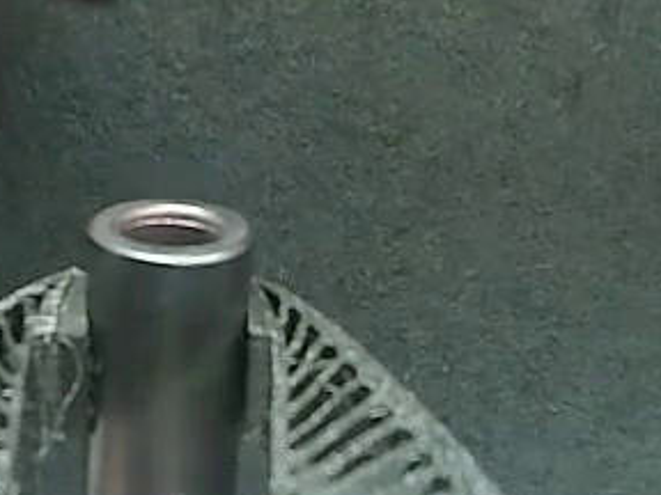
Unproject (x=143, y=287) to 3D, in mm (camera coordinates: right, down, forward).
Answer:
(-20, 4, 113)

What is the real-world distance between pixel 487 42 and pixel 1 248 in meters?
0.128

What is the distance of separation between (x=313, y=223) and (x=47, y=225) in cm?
6.6

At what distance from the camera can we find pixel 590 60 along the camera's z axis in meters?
0.252

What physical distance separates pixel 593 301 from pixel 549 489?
42 mm

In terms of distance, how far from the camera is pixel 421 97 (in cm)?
25.1

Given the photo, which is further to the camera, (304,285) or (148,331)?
(304,285)

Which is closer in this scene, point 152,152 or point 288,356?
point 288,356

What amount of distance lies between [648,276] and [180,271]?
160mm

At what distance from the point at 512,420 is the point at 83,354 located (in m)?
0.144

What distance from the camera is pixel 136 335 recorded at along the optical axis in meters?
0.115

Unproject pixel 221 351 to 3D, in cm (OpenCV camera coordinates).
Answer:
(-1.2, 1.2, 11.9)

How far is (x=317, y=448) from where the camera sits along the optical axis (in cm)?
10.2

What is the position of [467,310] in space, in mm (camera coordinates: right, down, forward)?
(30, 14, 247)

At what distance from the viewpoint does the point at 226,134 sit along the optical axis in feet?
0.823

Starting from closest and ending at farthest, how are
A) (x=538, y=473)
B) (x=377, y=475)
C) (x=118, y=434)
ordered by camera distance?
(x=377, y=475) → (x=118, y=434) → (x=538, y=473)

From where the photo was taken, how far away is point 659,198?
0.249 metres

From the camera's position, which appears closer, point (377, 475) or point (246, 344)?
point (377, 475)

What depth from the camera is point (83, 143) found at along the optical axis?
9.94 inches

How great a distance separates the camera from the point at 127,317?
11.5 cm

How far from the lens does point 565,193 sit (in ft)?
0.818

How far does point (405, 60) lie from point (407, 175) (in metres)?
0.028

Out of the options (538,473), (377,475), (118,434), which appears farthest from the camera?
(538,473)
